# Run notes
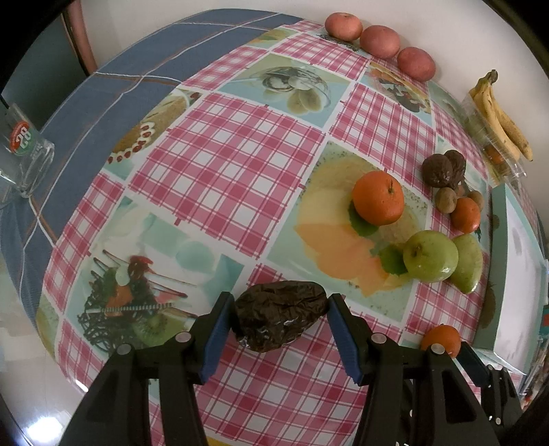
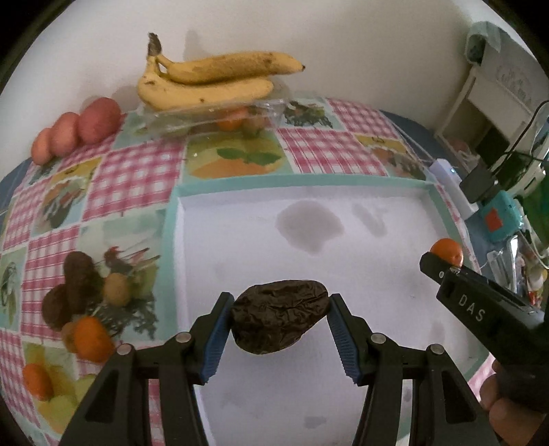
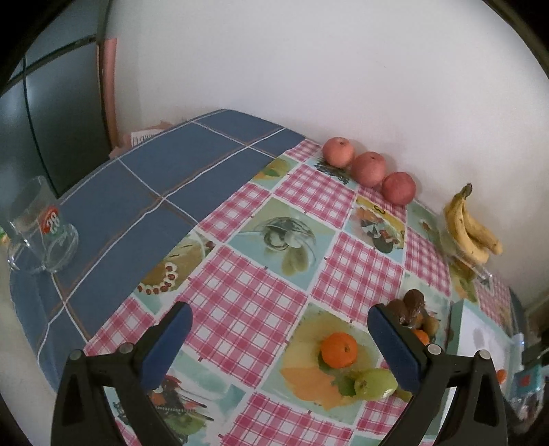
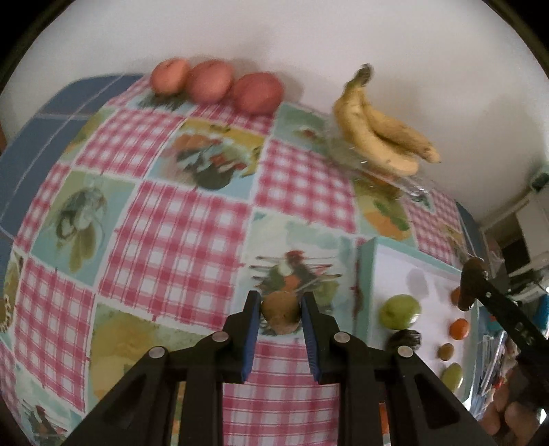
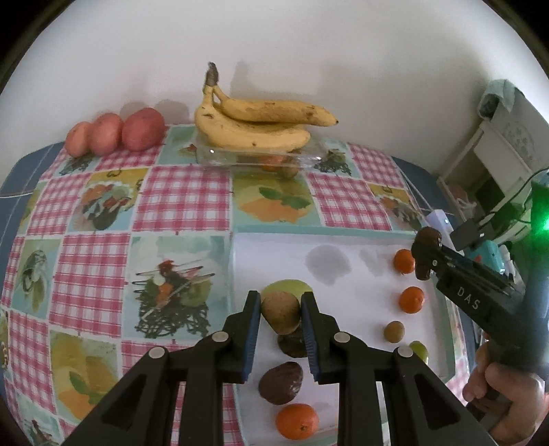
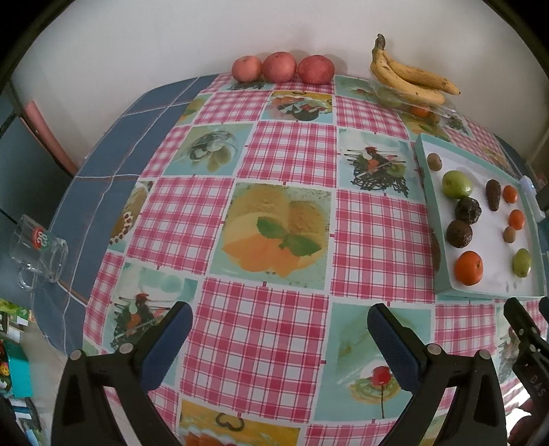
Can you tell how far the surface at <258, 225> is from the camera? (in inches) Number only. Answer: 8.6
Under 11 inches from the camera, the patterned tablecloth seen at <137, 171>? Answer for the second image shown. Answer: yes
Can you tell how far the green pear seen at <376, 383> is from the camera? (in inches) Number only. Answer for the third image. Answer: 6.2
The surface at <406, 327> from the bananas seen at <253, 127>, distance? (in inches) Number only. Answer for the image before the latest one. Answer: 13.4
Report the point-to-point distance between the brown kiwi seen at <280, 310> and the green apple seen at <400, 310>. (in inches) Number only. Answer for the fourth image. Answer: 5.4
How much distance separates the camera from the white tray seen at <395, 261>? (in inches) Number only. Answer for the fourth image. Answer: 9.2
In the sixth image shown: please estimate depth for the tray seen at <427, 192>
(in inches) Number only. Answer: 8.2
